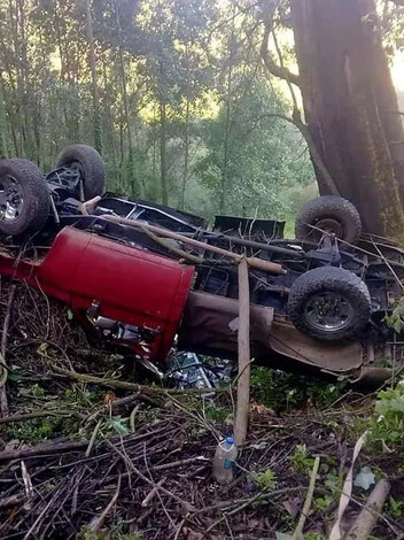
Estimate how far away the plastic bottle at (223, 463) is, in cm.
260.7
